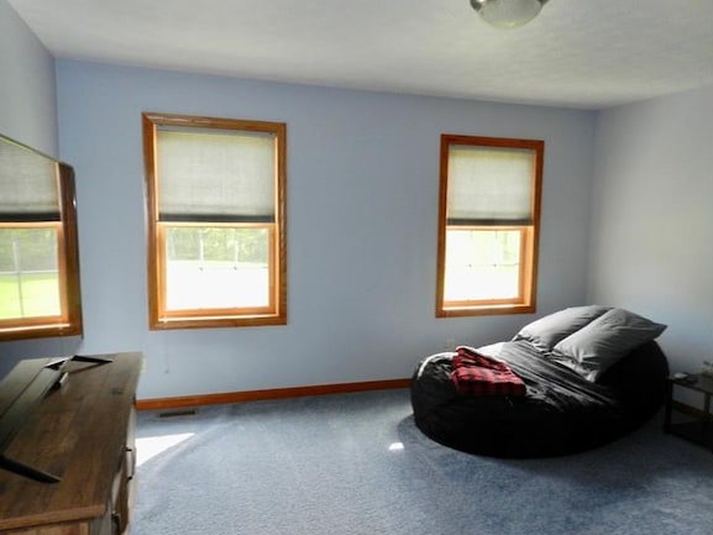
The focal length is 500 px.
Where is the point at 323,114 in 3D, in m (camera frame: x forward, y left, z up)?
(3.84, 0.26, 1.18)

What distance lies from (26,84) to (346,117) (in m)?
2.10

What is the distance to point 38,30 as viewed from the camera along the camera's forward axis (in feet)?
9.06

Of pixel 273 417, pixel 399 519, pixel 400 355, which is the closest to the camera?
pixel 399 519

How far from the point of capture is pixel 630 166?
14.0 ft

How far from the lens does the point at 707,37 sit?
2.74m

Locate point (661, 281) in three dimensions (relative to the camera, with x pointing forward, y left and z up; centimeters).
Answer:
(398, -245, -11)

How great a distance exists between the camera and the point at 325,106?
3845 millimetres

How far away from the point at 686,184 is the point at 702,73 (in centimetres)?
82

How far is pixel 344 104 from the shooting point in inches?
153

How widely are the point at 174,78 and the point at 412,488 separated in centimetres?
308

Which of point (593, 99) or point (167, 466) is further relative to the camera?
point (593, 99)

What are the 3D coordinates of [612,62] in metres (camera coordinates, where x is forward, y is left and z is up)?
(3.17, -1.62, 1.30)

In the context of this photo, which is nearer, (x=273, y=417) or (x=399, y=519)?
(x=399, y=519)

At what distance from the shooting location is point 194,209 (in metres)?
3.61

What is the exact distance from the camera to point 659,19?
249 centimetres

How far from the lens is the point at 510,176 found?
174 inches

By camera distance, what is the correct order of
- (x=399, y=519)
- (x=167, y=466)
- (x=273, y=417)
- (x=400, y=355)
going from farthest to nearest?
(x=400, y=355) → (x=273, y=417) → (x=167, y=466) → (x=399, y=519)

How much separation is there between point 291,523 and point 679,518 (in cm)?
187

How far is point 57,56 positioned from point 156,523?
290 centimetres

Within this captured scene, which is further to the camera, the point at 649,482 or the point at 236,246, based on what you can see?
the point at 236,246

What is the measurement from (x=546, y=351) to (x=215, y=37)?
124 inches

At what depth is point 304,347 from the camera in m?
3.95
